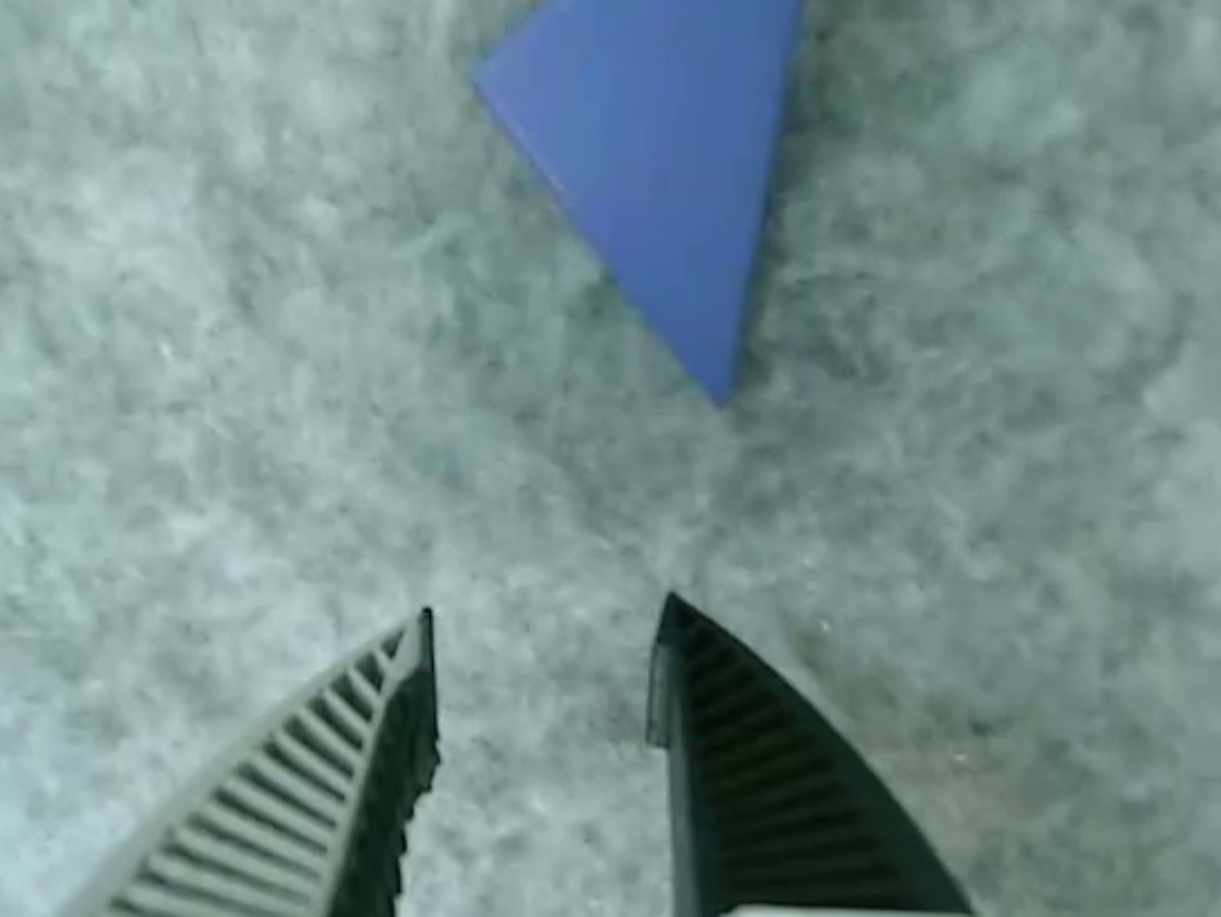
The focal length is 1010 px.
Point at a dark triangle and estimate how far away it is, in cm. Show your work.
Location: (665, 137)
Opposite edges: (523, 150), (770, 192)
Size in the image = √((770 - 523)² + (192 - 150)²) = 251 px
True size ≈ 2.8 cm
Distance = focal length · true size / size in the image = 1010 · 2.8 / 251 = 11.3 cm
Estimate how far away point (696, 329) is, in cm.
11.9
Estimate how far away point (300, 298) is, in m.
0.125
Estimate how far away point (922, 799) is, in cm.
14.9
